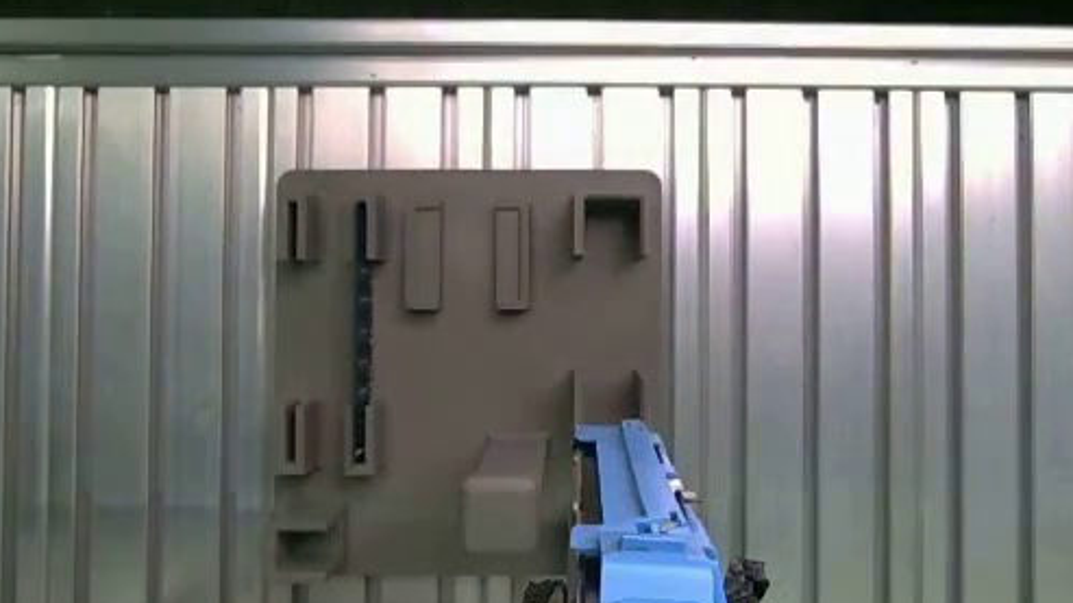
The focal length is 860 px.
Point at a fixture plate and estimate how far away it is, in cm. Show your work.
Pixel: (471, 355)
Edges: (275, 375), (671, 375)
Apparent span = 671 - 275 = 396 px
Physical span ≈ 21.3 cm
Distance from the camera = focal length × physical span / apparent span = 860 × 21.3 / 396 = 46.3 cm
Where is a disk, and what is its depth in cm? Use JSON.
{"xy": [643, 564], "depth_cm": 13.4}
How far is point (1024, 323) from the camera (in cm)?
47.4
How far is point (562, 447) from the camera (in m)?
0.459
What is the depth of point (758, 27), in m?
0.474
